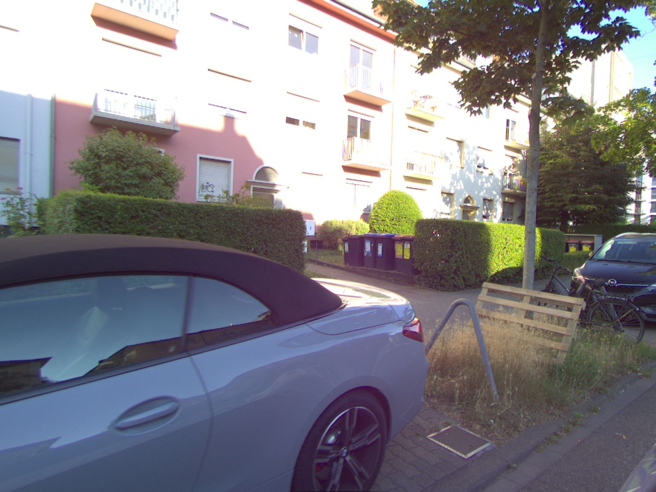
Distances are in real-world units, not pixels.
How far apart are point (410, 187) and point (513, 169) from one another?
10.3m

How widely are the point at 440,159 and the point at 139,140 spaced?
580 inches

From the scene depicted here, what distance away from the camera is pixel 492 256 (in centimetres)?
1092

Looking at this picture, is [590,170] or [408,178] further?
[590,170]

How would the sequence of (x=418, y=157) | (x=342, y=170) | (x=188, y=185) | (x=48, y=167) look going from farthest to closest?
(x=418, y=157), (x=342, y=170), (x=188, y=185), (x=48, y=167)

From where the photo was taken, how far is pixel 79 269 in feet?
5.14

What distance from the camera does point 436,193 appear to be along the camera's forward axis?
21.7 meters

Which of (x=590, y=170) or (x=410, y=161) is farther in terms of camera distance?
(x=590, y=170)

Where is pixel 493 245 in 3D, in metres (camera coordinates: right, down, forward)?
(4.49, -0.01, 10.89)

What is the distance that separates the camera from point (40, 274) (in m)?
1.48

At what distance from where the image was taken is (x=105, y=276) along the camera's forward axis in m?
1.68

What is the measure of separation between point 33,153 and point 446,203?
18.4m

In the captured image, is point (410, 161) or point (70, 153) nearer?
point (70, 153)

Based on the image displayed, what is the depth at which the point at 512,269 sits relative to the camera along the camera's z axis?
11716 millimetres

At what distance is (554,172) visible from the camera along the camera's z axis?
24184 mm

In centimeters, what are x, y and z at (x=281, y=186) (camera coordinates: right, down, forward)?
(-180, -221, 1585)

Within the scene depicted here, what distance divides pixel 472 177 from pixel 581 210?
8518 mm

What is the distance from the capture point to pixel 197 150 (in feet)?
45.5

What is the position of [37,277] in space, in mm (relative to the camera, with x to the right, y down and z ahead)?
(-999, 104, 1444)

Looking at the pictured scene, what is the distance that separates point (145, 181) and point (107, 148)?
3.75ft

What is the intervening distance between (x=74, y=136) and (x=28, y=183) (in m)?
1.70

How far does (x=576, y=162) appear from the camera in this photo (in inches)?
939

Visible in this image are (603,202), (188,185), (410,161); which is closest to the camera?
(188,185)
